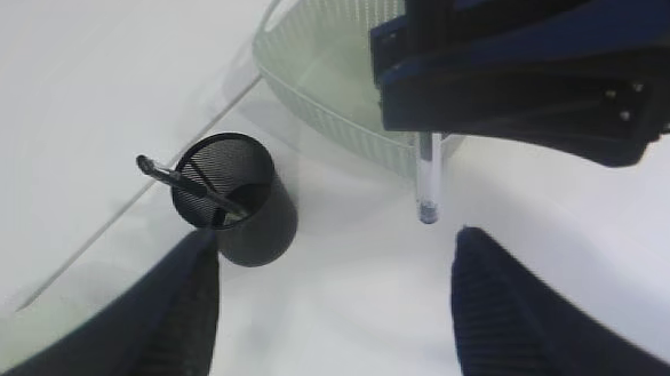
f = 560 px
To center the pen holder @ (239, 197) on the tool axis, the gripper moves 9 centimetres to the left and 18 centimetres down.
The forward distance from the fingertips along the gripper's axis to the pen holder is 37 centimetres.
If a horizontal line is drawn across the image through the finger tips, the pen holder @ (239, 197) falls above it.
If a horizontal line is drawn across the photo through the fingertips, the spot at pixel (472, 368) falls below it.
